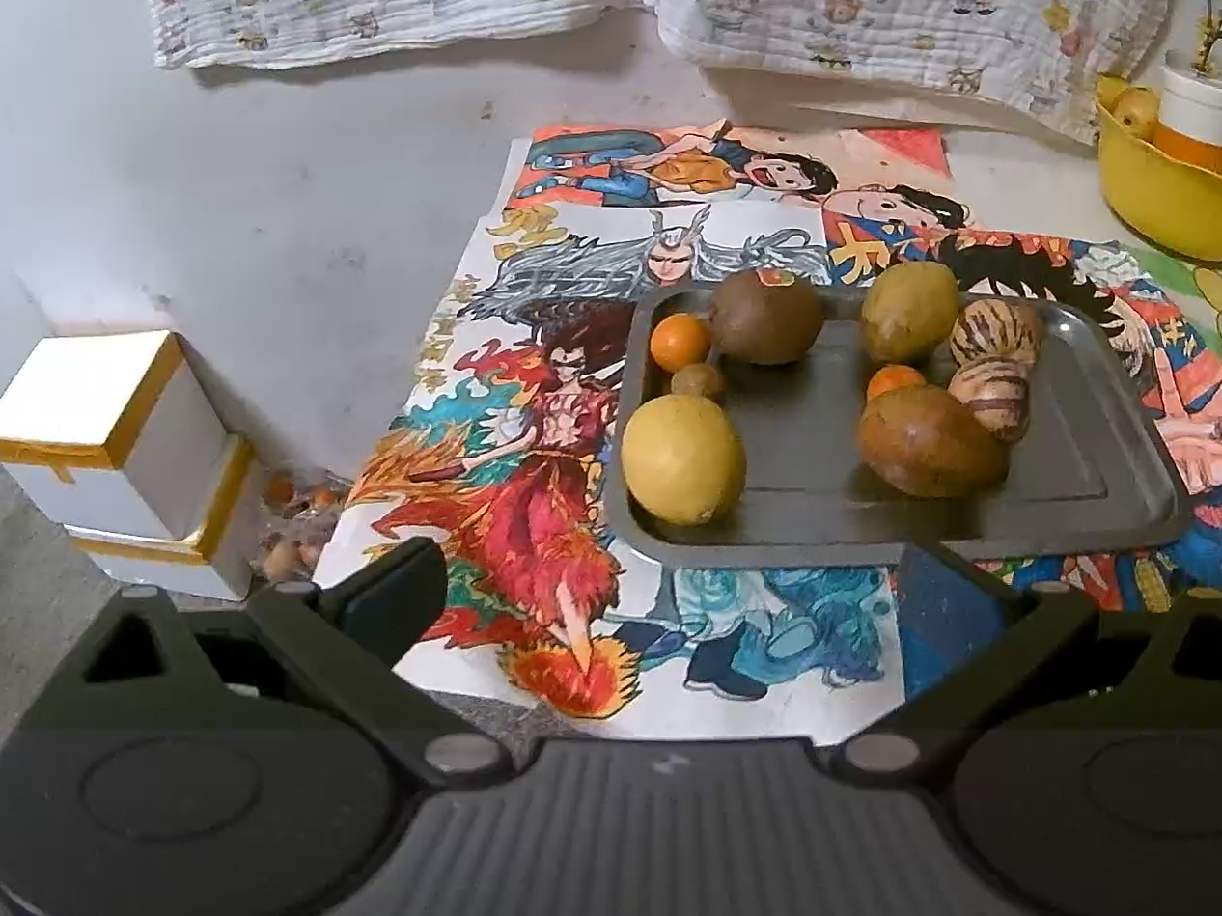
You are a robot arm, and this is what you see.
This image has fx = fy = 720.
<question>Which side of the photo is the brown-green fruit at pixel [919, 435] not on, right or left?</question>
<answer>left</answer>
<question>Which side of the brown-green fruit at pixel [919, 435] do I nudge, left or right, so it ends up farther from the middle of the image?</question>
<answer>left</answer>
